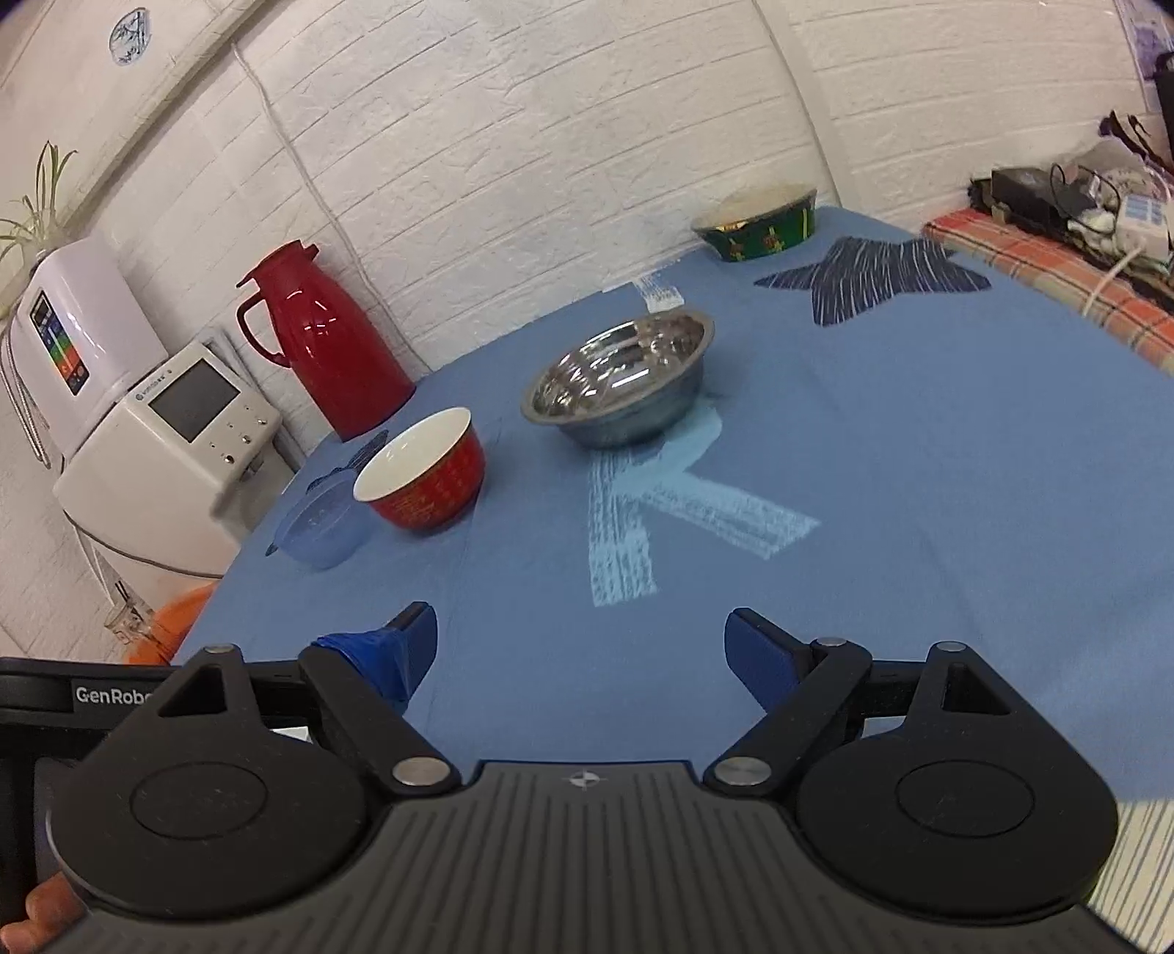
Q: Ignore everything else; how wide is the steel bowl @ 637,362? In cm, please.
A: 11.3 centimeters
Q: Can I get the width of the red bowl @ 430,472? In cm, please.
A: 8.8 centimeters
